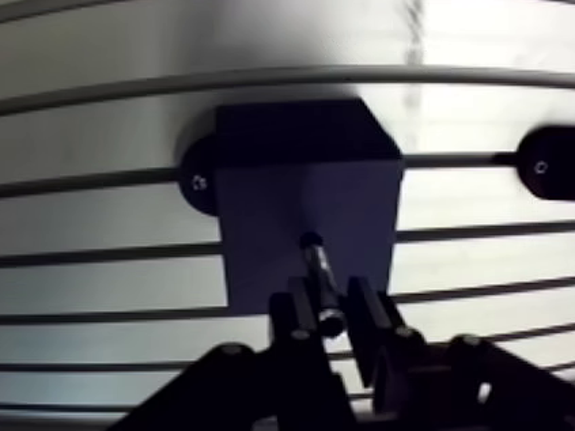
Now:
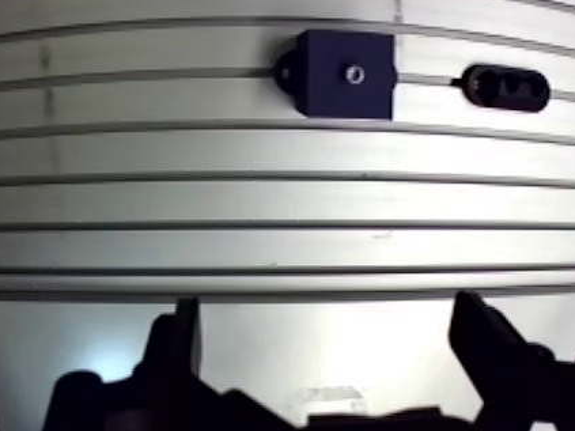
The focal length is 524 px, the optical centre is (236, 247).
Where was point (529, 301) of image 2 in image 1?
hidden
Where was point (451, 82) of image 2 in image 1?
[500, 158]
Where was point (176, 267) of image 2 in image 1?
[94, 403]
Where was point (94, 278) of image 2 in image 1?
[2, 410]
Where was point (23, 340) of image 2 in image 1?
out of view
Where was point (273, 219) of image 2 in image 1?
hidden
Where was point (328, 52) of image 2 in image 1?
[262, 209]
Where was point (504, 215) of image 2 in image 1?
[546, 321]
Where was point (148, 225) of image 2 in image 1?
[46, 365]
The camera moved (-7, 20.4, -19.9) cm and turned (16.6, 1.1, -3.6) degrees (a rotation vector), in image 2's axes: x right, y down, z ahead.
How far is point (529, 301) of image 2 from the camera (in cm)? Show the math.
Match in image 1: hidden, so can't triangulate
Depth: about 53.9 cm
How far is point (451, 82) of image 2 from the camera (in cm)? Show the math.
Match in image 1: (500, 158)
Lens distortion: too large to triangulate
Depth: about 47.9 cm
